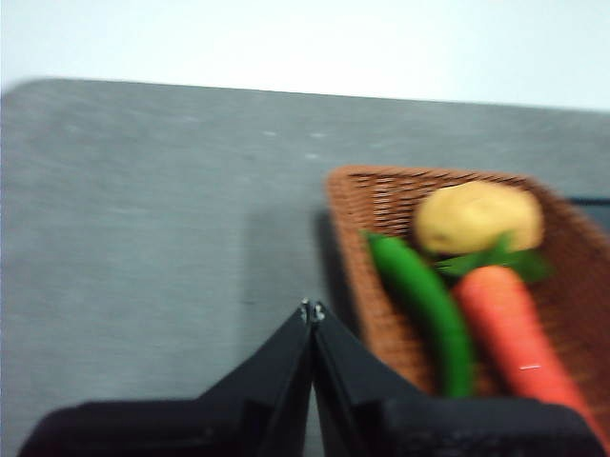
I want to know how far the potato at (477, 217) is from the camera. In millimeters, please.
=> It's about 317 millimetres away.
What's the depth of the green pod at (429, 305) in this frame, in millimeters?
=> Maybe 266 millimetres.
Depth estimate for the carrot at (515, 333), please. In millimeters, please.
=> Approximately 252 millimetres.
